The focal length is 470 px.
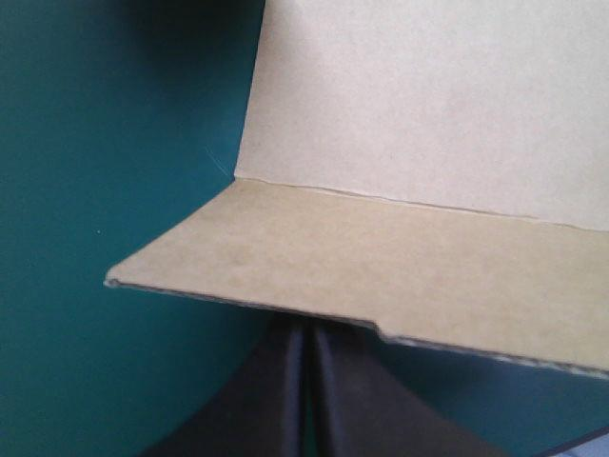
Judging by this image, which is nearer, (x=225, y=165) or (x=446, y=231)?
(x=446, y=231)

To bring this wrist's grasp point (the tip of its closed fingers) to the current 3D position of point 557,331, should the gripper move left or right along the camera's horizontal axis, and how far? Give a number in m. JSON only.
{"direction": "right", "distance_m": 0.049}

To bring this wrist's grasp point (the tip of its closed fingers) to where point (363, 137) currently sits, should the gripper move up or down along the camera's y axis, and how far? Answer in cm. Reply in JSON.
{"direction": "up", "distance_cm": 5.8}

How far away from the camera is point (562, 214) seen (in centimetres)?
17.5

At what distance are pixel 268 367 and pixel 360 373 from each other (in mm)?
16

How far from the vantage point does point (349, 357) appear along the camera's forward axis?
85mm

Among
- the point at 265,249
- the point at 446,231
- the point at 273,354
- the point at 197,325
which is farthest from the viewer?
the point at 197,325

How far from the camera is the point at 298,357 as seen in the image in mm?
89

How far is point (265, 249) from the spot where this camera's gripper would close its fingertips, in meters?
0.023

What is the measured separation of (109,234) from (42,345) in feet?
0.173

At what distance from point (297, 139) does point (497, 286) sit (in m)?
0.103

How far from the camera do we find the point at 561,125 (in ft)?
0.585

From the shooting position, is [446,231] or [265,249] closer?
[265,249]

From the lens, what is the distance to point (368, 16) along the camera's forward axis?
192 mm

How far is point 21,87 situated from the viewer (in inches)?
8.21

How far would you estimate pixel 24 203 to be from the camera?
0.203 m

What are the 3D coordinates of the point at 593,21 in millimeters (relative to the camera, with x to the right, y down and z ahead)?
(111, -70, 180)

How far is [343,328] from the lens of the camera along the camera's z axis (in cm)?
9.6

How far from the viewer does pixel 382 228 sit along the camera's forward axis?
0.145 meters

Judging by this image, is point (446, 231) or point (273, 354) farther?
point (446, 231)

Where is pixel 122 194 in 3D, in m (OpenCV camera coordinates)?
(-0.075, -0.004, 0.198)

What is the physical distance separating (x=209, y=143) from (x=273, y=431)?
0.484 feet

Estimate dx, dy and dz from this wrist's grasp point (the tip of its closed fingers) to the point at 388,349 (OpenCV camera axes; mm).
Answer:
(32, 23, 59)

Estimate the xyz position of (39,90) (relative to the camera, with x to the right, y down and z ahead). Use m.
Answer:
(-0.114, -0.050, 0.207)

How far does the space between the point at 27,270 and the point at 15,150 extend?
5.2 centimetres

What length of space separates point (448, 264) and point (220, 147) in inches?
4.30

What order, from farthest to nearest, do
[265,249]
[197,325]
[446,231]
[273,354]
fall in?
[197,325], [446,231], [265,249], [273,354]
